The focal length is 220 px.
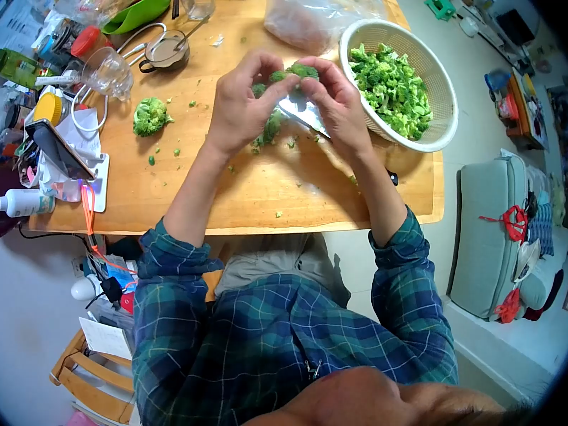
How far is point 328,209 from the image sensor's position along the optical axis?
1.155 feet

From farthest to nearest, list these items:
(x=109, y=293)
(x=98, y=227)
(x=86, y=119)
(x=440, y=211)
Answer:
(x=109, y=293) > (x=440, y=211) > (x=98, y=227) > (x=86, y=119)

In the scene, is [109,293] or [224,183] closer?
[224,183]

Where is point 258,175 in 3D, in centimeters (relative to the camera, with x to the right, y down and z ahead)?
(-4.0, -5.9, 33.8)

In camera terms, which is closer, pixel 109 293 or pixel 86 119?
pixel 86 119

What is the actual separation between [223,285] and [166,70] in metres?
0.491

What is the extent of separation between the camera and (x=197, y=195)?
24.7cm

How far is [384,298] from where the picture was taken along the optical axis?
32.7 centimetres

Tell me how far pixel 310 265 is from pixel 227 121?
16.36 inches

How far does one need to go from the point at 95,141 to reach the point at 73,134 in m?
0.051

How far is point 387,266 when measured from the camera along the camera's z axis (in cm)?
32.4

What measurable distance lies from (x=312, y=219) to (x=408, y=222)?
0.156m

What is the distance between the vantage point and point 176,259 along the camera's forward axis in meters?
0.268

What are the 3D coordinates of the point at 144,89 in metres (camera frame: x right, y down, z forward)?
(-0.251, -0.227, 0.292)

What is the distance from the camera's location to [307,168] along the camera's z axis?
0.345 meters

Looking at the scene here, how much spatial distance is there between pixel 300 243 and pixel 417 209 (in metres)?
0.284

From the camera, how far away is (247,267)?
49.3 cm

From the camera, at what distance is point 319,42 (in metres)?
0.294

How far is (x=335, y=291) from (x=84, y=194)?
1.999ft

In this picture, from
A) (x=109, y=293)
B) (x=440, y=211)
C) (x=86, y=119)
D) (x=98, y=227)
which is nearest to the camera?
(x=86, y=119)

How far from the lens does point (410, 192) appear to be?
1.214 feet

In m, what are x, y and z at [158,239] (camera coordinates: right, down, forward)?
(-0.166, 0.037, 0.257)
